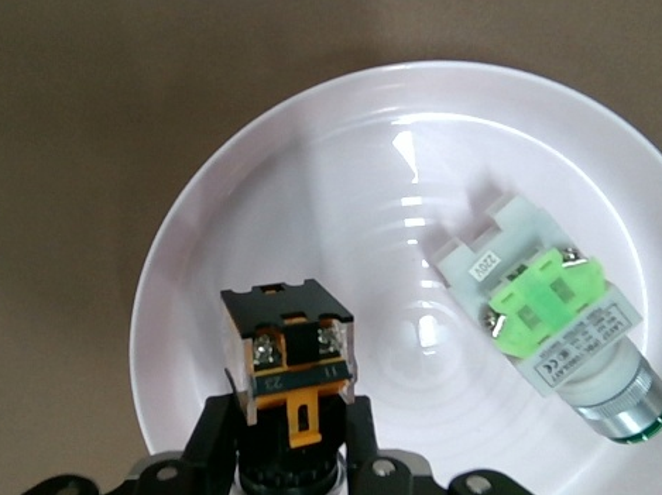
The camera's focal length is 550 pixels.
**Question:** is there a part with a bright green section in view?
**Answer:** yes, there is

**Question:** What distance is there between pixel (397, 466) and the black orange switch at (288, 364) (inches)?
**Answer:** 1.3 inches.

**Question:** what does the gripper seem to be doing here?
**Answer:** it seems to be picking up or placing a black and orange switch part at the plate.

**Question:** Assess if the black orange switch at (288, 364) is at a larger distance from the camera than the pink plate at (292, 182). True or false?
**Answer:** False.

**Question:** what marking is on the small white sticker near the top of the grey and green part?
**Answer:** the small sticker says 220v.

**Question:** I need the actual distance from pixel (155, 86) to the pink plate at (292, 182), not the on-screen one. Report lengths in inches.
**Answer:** 2.0 inches.

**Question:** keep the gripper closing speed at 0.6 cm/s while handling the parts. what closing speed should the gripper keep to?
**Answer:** the gripper should close at 0.6 cm/s.

